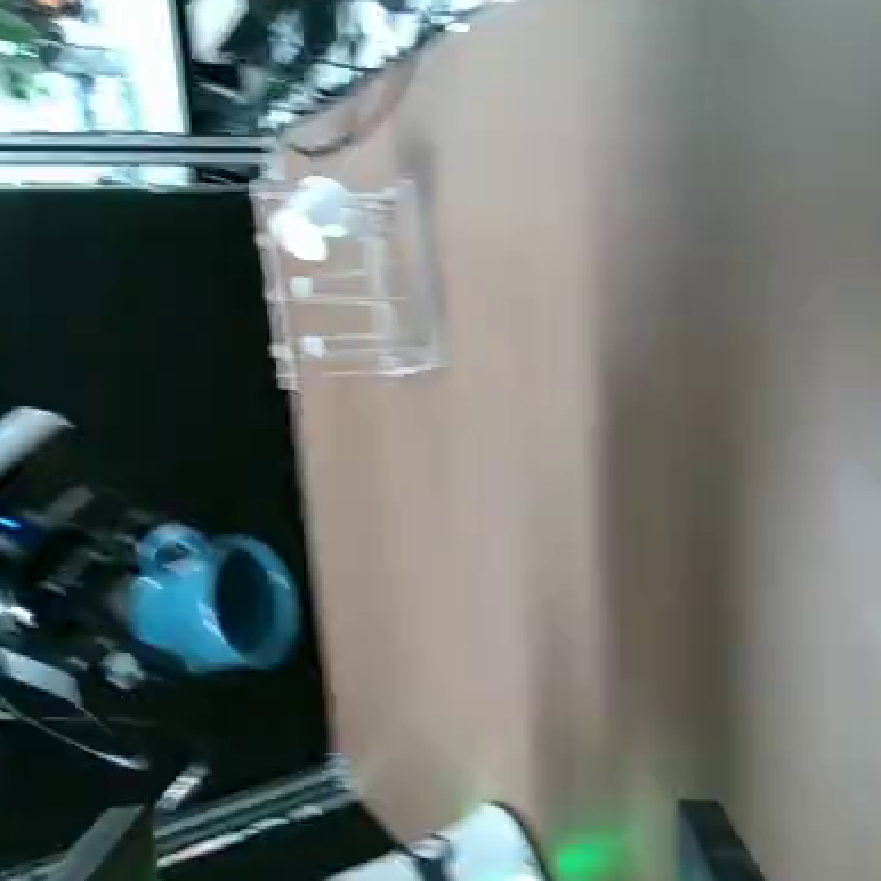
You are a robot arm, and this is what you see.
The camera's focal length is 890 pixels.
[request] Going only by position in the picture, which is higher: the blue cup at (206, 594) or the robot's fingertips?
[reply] The blue cup at (206, 594)
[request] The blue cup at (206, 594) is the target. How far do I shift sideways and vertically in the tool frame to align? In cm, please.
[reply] Left by 13.0 centimetres and down by 2.9 centimetres
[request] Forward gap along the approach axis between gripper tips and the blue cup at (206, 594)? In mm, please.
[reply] 301 millimetres
